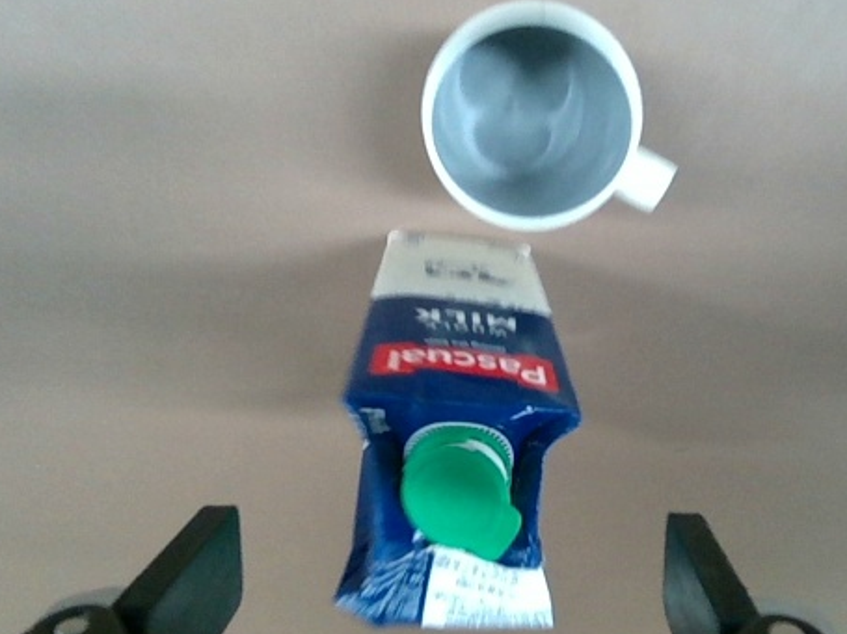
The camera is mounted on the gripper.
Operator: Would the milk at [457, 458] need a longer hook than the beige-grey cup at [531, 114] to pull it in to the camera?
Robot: no
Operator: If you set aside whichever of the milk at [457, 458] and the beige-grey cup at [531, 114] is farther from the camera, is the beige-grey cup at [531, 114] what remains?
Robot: no
